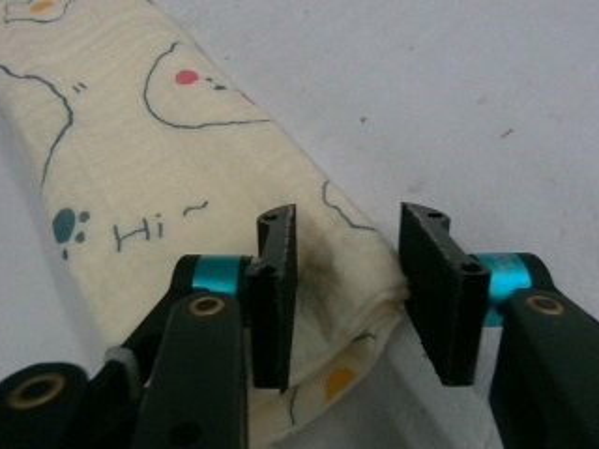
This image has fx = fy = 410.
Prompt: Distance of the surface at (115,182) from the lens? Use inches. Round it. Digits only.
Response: 5

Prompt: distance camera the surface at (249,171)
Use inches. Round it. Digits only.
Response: 4

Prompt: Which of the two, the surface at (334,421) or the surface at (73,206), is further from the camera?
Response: surface at (73,206)

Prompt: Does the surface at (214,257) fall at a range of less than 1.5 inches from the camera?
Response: Nope

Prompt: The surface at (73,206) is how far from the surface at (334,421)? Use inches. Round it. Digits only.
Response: 4

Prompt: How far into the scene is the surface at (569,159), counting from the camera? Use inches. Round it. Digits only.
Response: 4

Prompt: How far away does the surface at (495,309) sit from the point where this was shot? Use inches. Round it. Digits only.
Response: 3

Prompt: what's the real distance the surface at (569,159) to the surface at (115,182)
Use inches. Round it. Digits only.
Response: 5

